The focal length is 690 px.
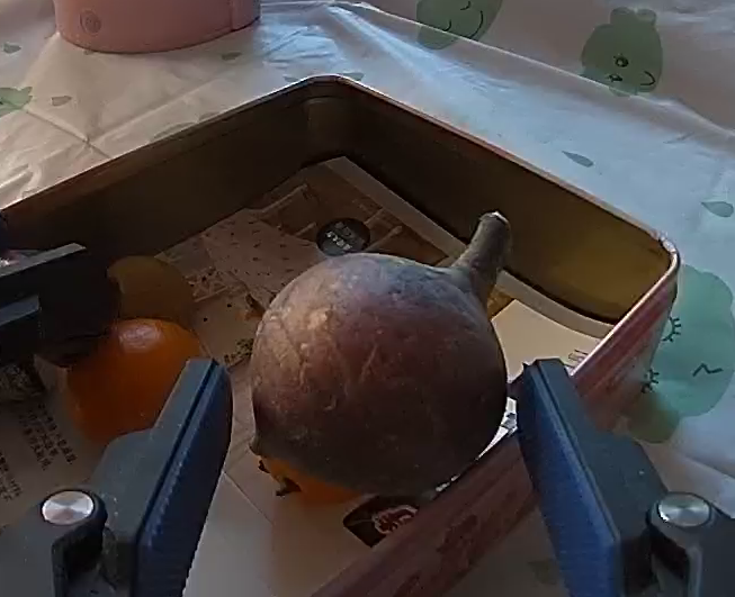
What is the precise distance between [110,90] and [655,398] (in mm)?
300

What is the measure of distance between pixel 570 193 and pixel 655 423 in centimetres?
7.1

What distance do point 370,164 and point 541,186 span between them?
0.266ft

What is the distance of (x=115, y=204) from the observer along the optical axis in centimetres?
21.4

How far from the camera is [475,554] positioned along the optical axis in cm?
15.1

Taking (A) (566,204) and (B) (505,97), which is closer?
(A) (566,204)

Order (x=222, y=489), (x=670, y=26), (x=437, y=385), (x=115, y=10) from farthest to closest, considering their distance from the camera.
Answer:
(x=115, y=10), (x=670, y=26), (x=222, y=489), (x=437, y=385)

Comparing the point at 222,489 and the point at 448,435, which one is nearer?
the point at 448,435

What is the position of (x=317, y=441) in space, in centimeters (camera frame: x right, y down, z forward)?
(-0.7, 2.0, 9.5)

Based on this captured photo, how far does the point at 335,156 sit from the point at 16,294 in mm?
162

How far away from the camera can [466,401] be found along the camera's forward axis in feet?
0.316

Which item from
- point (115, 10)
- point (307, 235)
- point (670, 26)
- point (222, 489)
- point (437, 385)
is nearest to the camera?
point (437, 385)

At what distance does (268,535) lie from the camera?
0.163 metres

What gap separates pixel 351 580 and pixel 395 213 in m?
0.162

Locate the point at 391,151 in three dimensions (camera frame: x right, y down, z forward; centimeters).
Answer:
(0.9, -5.3, 24.4)

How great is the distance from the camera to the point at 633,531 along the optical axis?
0.232ft

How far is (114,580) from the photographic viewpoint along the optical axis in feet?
0.228

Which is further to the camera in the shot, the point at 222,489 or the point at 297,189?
the point at 297,189

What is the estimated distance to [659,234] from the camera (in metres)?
0.172

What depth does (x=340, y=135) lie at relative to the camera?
10.21 inches

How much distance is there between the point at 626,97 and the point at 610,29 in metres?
0.043

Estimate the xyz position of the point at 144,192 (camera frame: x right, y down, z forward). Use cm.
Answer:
(-7.4, -3.4, 22.0)

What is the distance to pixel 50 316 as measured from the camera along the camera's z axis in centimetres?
13.5
